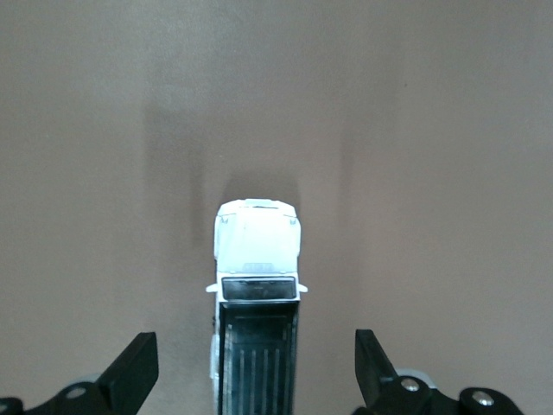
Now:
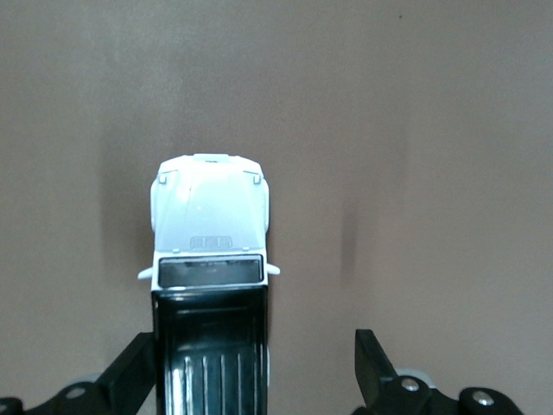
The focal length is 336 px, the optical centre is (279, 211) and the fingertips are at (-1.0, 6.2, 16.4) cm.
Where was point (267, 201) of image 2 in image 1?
[299, 235]
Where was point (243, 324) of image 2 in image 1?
[281, 328]
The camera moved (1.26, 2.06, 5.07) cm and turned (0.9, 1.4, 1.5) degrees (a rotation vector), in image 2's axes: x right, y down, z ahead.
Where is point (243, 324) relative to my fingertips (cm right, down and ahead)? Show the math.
In image 1: (281, 328)
Lens distortion: small
Without the rotation = (281, 328) rotated by (-0.9, -1.4, -1.5) degrees = (276, 334)
Parallax in x = 276 - 243 = 33 px
Pixels from centre = 276 - 279 = -3 px
Depth = (focal length * move right - pixels from centre * move ahead) / parallax = (336 * 1.26 - (-3) * 5.07) / 33 = (423.36 - (-15.21)) / 33 = 438.57 / 33 = 13.3 cm
Right of the camera = (x - centre x) * depth / focal length = (243 - 279) * 13.3 / 336 = -1.4 cm
Down from the camera = (y - centre y) * depth / focal length = (324 - 211) * 13.3 / 336 = 4.5 cm
From the fingertips = (right, down, depth) - fingertips = (-1.4, 4.5, 13.3) - (-1.0, 6.2, 16.4) = (-0.4, -1.7, -3.1) cm
If I closed now, would that point be between the fingertips? no
